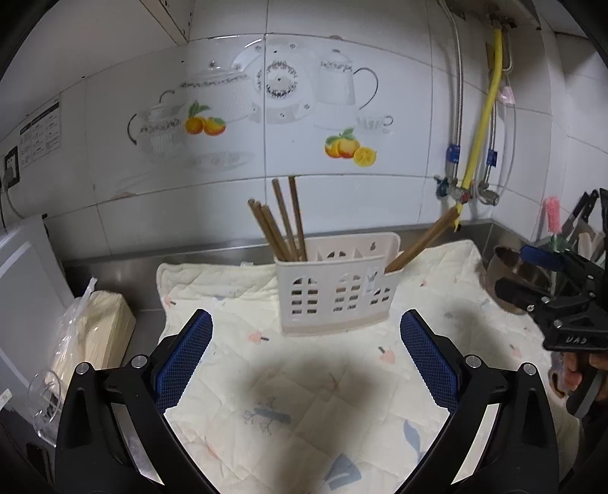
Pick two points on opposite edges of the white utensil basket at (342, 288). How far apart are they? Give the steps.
Physical size ≈ 15.3 cm
Edges: (336, 235), (343, 330)
Apparent size = √((343 - 336)² + (330 - 235)²) = 95 px
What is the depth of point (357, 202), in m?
0.427
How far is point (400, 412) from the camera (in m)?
0.226
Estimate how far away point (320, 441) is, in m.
0.201
